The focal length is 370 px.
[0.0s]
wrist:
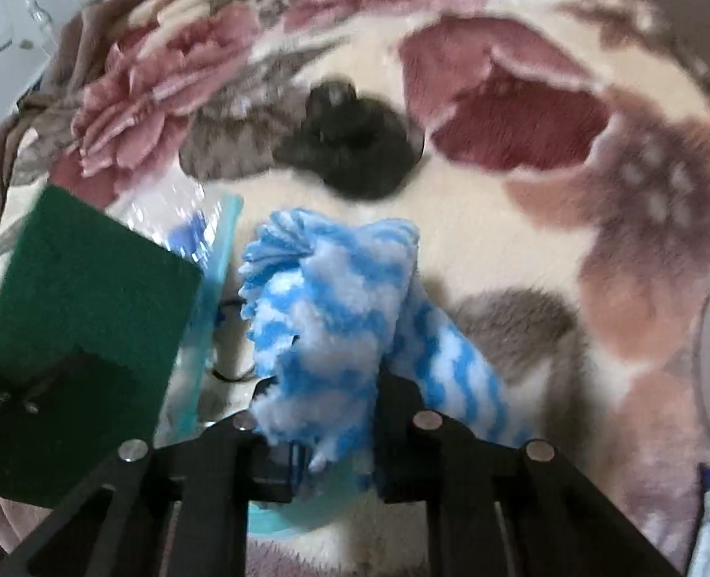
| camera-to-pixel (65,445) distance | 5 inches |
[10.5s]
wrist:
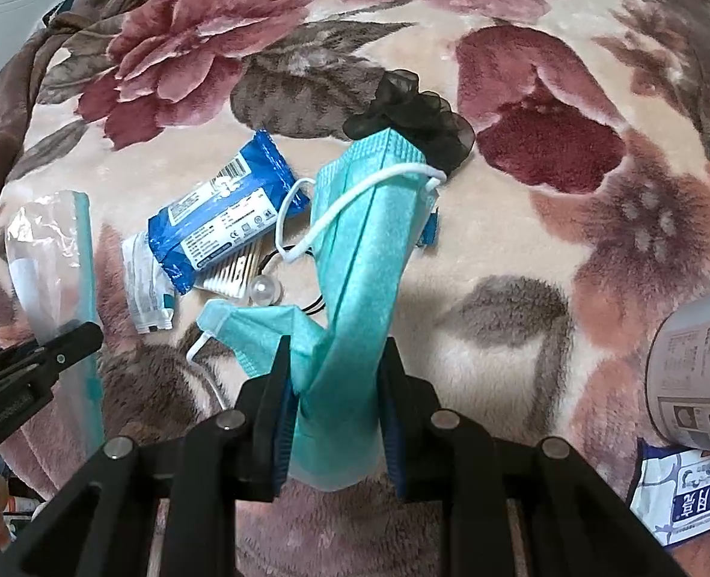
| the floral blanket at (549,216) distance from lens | 9 inches |
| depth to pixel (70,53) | 20 inches |
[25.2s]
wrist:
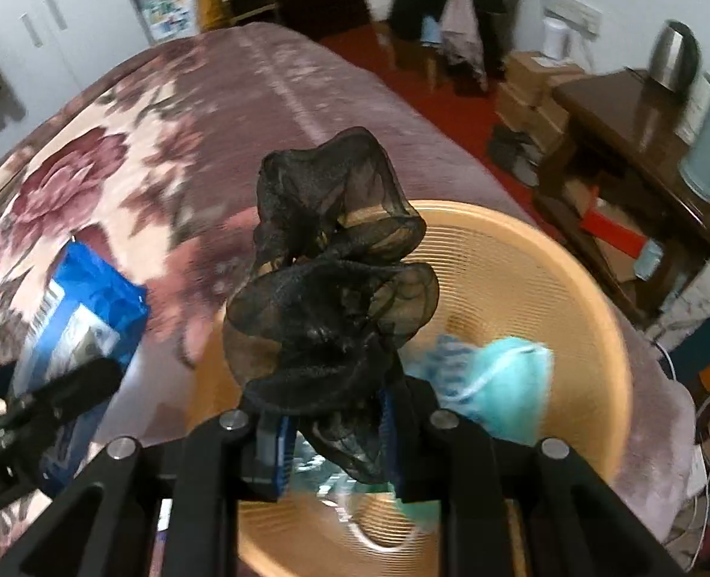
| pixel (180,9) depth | 45 inches |
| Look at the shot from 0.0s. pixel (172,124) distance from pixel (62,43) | 27 inches |
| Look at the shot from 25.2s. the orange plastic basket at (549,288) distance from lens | 9 inches |
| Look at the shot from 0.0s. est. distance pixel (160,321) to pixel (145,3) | 38 inches |
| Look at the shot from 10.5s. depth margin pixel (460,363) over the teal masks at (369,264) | 5 inches |
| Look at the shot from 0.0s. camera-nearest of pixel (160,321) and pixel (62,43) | pixel (160,321) |
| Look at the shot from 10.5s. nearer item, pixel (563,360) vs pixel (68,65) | pixel (563,360) |
